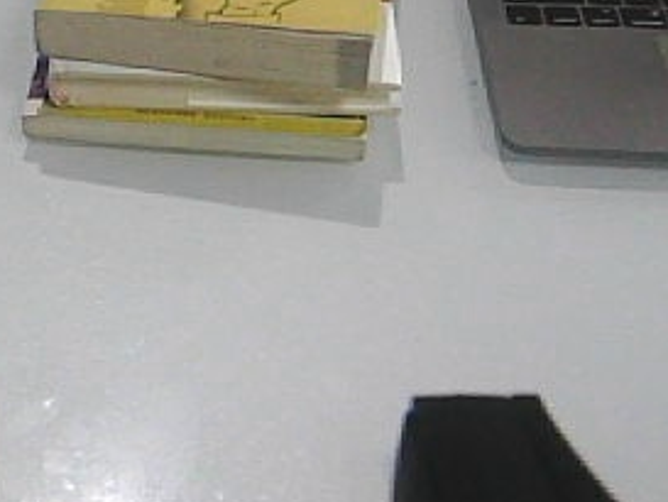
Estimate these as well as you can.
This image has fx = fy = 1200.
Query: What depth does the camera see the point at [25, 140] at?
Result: From the viewpoint of this photo, the point at [25, 140] is 52.9 cm away.
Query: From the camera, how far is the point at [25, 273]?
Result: Seen from the camera, the point at [25, 273] lies at a depth of 47.5 cm.
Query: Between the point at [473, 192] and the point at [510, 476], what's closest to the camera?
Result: Comparing the point at [473, 192] and the point at [510, 476], the smaller distance from the camera belongs to the point at [510, 476].
